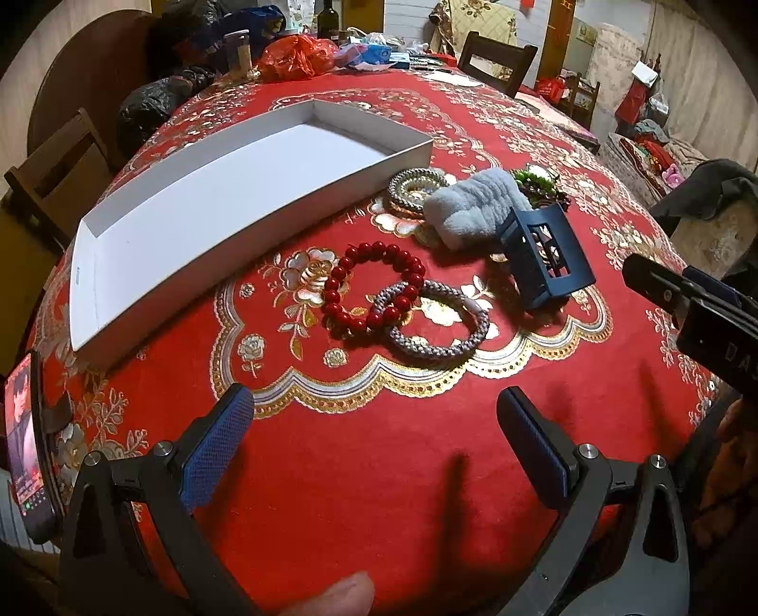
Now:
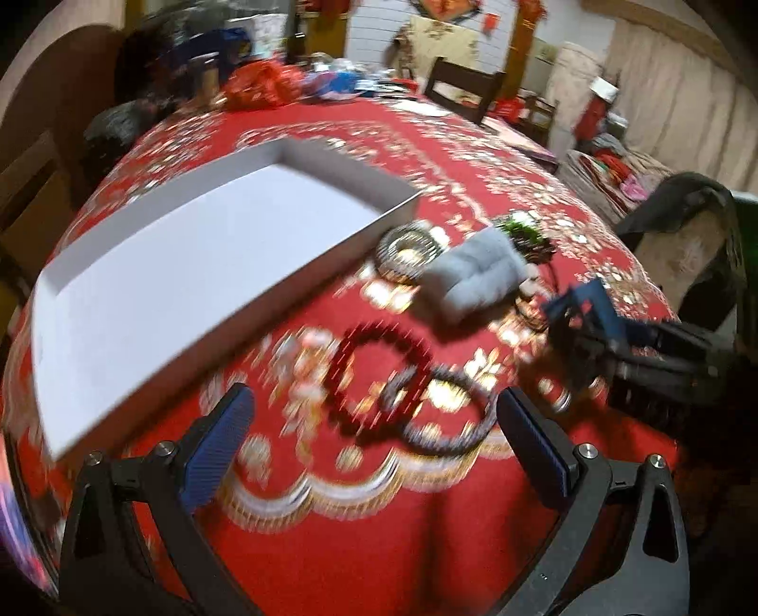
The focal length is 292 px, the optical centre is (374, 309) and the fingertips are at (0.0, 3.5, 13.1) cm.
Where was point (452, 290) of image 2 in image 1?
[450, 217]
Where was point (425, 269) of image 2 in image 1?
[426, 199]
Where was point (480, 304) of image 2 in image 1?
[477, 233]
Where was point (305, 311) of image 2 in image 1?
[316, 234]
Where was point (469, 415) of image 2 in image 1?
[459, 330]
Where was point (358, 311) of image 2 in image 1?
[364, 235]
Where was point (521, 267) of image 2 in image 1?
[525, 205]
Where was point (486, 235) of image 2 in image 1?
[490, 174]
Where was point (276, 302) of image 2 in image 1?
[286, 225]
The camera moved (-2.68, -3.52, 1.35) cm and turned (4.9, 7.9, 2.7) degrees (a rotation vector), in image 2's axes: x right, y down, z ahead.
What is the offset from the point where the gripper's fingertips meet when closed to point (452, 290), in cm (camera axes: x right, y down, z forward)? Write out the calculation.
Match in image 1: (450, 217)
Lens distortion: small
Without the rotation = (450, 217) rotated by (-4.9, -7.9, -2.7) degrees = (403, 243)
Disparity in x = 403 - 452 = -49 px
Pixels from centre = 403 - 374 = 29 px
Depth = (focal length · move right - pixels from centre · move ahead) / disparity = (292 · (-2.68) - 29 · 1.35) / (-49) = (-782.56 - 39.15) / (-49) = -821.71 / (-49) = 16.8 cm
Right of the camera ≈ 4.6 cm
Down from the camera ≈ -1.2 cm
Offset = (right, down, depth) - fingertips = (4.6, -1.2, 16.8) - (0.0, 3.5, 13.1) = (4.6, -4.7, 3.7) cm
If I closed now, would that point be between the fingertips? no
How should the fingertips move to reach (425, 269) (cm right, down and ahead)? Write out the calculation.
Match in image 1: (426, 199)
Lens distortion: small
Without the rotation = (426, 199) rotated by (-4.9, -7.9, -2.7) degrees = (380, 227)
Disparity in x = 380 - 425 = -45 px
Pixels from centre = 380 - 374 = 6 px
Depth = (focal length · move right - pixels from centre · move ahead) / disparity = (292 · (-2.68) - 6 · 1.35) / (-45) = (-782.56 - 8.1) / (-45) = -790.66 / (-45) = 17.6 cm
Right of the camera = (x - centre x) · depth / focal length = (425 - 374) · 17.6 / 292 = 3.1 cm
Down from the camera = (y - centre y) · depth / focal length = (269 - 309) · 17.6 / 292 = -2.4 cm
Offset = (right, down, depth) - fingertips = (3.1, -2.4, 17.6) - (0.0, 3.5, 13.1) = (3.1, -5.9, 4.5) cm
If I closed now, would that point be between the fingertips? no
